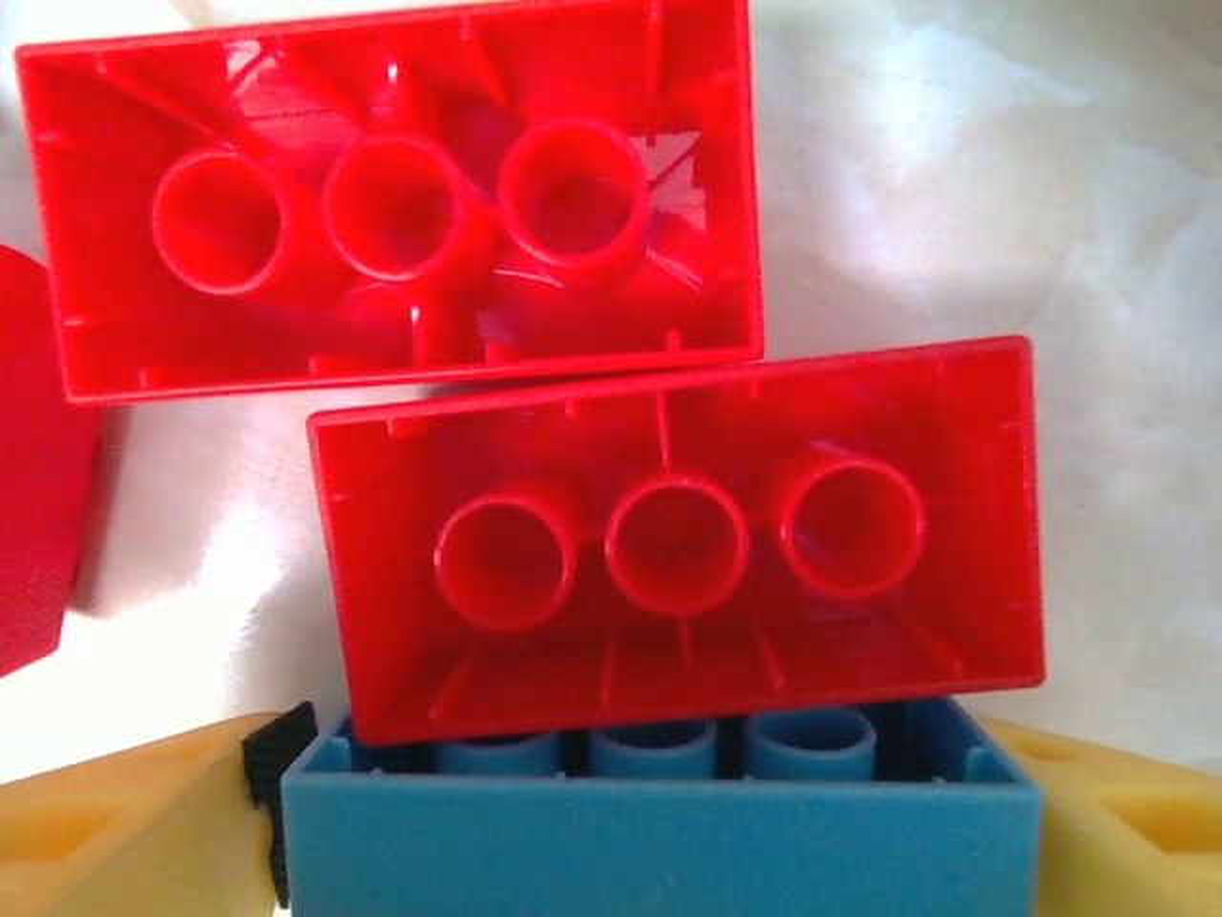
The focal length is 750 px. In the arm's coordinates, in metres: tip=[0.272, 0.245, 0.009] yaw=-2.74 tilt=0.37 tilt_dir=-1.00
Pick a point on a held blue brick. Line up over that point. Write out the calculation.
Held blue brick: pixel (657, 851)
Going straight down, the gripper lands at: (616, 750)
Gap right in the image ≈ 0.005 m
Gap up in the image ≈ 0.007 m (as if seen from straight overhead; perspective puts the point's pixel below the landing spot)
Image right, in the arm's axes = (cos(yaw), sin(yaw)) = (cos(-2.74), sin(-2.74)) = (-0.920, -0.391)
Image up, in the arm's axes = (-sin(yaw), cos(yaw)) = (0.391, -0.920)
Move = gap right × image right + gap up × image up = 0.005 × (-0.920, -0.391) + 0.007 × (0.391, -0.920) = (-0.002, -0.008) m
Target = tip + move = (0.272, 0.245) + (-0.002, -0.008) = (0.270, 0.237) m
Distance to move = √((-0.002)² + (-0.008)²) = 0.008 m
Lined up before moving (within 0.02 m)? 0.008 < 0.02, so yes
